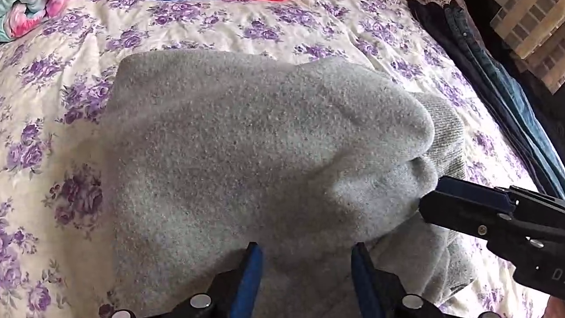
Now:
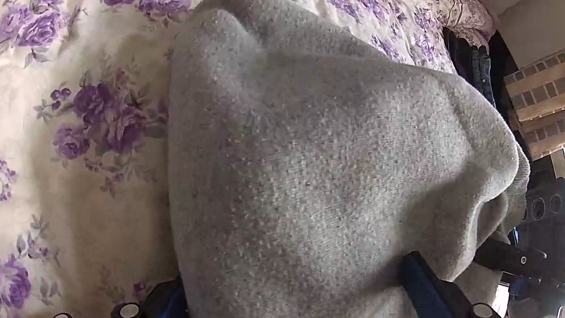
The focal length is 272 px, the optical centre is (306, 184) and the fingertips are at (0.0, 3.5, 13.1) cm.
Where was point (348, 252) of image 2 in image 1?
[201, 237]
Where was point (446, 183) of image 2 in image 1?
[307, 166]
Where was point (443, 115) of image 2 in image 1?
[296, 101]
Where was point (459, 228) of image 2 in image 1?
[327, 206]
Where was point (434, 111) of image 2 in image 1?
[278, 102]
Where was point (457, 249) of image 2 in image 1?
[336, 225]
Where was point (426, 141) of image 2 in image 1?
[265, 134]
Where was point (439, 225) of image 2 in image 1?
[305, 206]
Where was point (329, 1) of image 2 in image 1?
[244, 37]
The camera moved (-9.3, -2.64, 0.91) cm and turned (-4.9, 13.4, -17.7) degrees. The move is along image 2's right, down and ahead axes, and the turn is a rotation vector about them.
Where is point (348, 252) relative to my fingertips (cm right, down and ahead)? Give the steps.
In image 1: (201, 237)
Lens distortion: small
Without the rotation = (201, 237) rotated by (4.9, -13.4, 17.7) degrees = (112, 170)
Disparity in x = 112 − 348 = -236 px
Pixels from centre = 112 − 306 = -194 px
Depth = (focal length × move right − pixels from centre × move ahead) ÷ disparity = (272 × (-9.3) − (-194) × 0.91) ÷ (-236) = (-2529.6 − (-176.54)) ÷ (-236) = -2353.06 ÷ (-236) = 10.0 cm
Right of the camera = (x − centre x) × depth ÷ focal length = (348 − 306) × 10.0 ÷ 272 = 1.5 cm
Down from the camera = (y − centre y) × depth ÷ focal length = (252 − 184) × 10.0 ÷ 272 = 2.5 cm
Offset = (right, down, depth) − fingertips = (1.5, 2.5, 10.0) − (0.0, 3.5, 13.1) = (1.5, -1.0, -3.1) cm
Between the fingers? maybe
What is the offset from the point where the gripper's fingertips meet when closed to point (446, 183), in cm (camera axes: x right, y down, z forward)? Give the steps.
In image 1: (307, 166)
Lens distortion: large, but it has little effect on this depth
Without the rotation = (307, 166) rotated by (4.9, -13.4, 17.7) degrees = (252, 133)
Disparity in x = 252 − 446 = -194 px
Pixels from centre = 252 − 306 = -54 px
Depth = (focal length × move right − pixels from centre × move ahead) ÷ disparity = (272 × (-9.3) − (-54) × 0.91) ÷ (-194) = (-2529.6 − (-49.14)) ÷ (-194) = -2480.46 ÷ (-194) = 12.8 cm
Right of the camera ≈ 7.3 cm
Down from the camera ≈ 0.0 cm
Offset = (right, down, depth) − fingertips = (7.3, 0.0, 12.8) − (0.0, 3.5, 13.1) = (7.3, -3.5, -0.3) cm
Between the fingers? no
